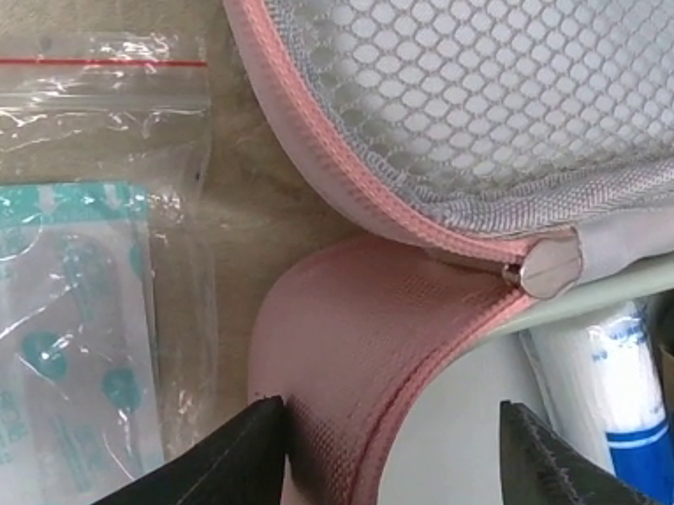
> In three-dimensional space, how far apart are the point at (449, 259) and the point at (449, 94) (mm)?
The distance is about 34 mm.
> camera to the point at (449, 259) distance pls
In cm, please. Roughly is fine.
I'd say 13 cm.
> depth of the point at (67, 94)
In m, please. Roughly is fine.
The depth is 0.16 m.
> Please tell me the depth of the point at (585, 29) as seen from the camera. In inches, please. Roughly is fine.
It's roughly 5 in from the lens.
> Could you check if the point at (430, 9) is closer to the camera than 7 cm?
no
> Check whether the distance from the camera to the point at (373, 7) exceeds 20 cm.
no
